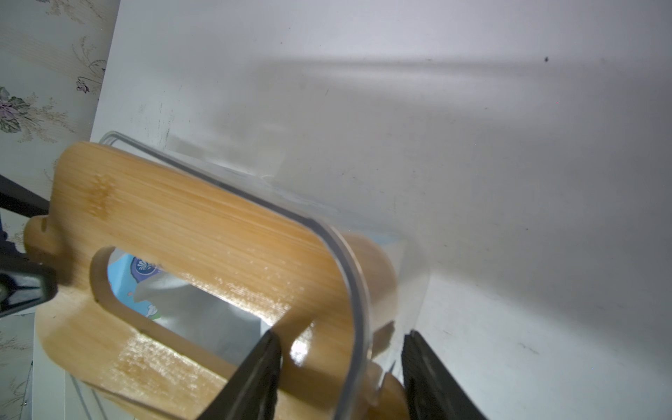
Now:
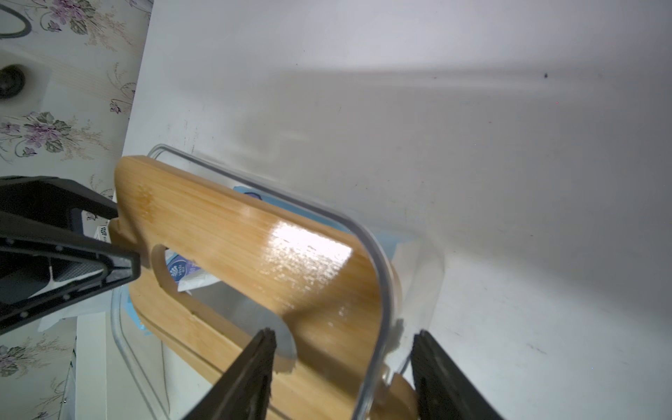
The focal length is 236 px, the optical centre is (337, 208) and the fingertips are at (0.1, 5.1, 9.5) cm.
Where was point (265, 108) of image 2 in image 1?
[244, 93]
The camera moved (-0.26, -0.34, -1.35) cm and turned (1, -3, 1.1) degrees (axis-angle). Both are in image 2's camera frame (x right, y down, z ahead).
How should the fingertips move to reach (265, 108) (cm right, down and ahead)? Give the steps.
In image 1: (244, 93)
Lens distortion: small
Corrected for the turn = (244, 93) rotated by (-1, 3, -1.1) degrees = (257, 102)
Shift in x = 257 − 265 = -8 px, too small to triangulate
Depth ≈ 26.5 cm
Right of the camera ≈ -8.1 cm
Down from the camera ≈ -10.5 cm
From the fingertips = (right, down, depth) − fingertips = (-8.1, -10.5, 26.5) − (0.1, 5.1, 9.5) = (-8.2, -15.6, 17.0) cm
Would the fingertips close on that exact spot? no
